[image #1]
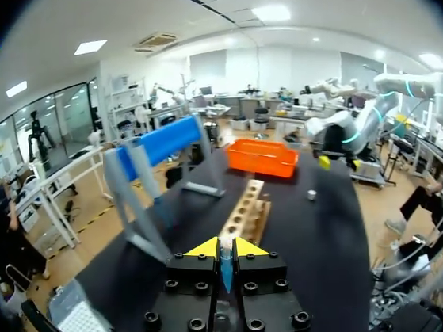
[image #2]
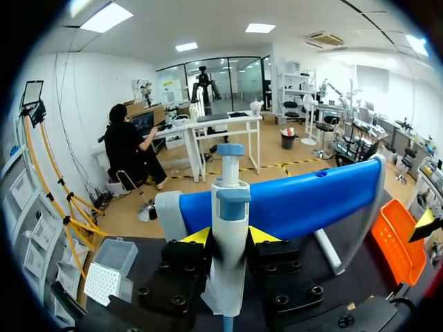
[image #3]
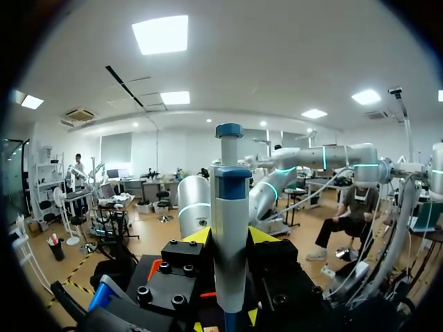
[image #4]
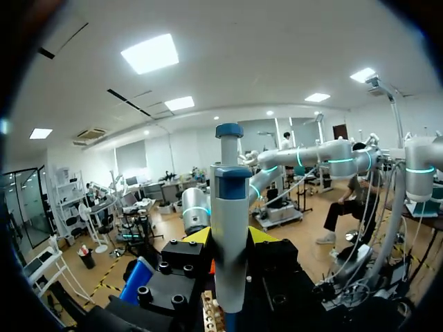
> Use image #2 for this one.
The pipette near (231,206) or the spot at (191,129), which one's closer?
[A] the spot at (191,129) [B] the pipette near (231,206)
[B] the pipette near (231,206)
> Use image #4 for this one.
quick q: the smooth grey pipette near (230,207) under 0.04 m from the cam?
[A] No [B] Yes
[A] No
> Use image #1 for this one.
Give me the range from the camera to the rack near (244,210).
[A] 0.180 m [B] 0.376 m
[B] 0.376 m
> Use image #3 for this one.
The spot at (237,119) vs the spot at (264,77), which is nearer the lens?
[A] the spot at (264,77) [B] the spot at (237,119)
[A] the spot at (264,77)
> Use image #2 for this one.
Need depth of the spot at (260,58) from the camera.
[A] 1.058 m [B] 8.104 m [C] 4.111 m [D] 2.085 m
[C] 4.111 m
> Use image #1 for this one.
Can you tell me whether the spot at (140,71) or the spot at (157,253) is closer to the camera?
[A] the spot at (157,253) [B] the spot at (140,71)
[A] the spot at (157,253)
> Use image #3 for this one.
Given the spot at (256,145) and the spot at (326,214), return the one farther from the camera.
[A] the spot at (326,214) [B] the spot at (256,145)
[B] the spot at (256,145)
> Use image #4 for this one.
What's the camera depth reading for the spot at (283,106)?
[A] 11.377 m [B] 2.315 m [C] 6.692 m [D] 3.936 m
[D] 3.936 m
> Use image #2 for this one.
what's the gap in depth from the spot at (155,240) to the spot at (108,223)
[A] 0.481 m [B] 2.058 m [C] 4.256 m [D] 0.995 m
[D] 0.995 m
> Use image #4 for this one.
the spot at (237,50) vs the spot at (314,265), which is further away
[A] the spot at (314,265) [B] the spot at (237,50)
[B] the spot at (237,50)
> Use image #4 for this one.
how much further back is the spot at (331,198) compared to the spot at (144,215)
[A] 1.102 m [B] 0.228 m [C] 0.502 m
[A] 1.102 m
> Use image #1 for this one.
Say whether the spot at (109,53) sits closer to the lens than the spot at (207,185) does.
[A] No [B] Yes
[A] No
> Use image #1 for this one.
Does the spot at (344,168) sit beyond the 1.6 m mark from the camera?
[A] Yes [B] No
[B] No
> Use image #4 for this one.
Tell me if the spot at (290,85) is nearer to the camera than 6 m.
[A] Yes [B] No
[A] Yes
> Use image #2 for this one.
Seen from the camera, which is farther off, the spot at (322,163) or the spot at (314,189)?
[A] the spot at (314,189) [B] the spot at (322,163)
[B] the spot at (322,163)
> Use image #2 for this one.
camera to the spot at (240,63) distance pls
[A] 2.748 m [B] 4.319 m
[B] 4.319 m
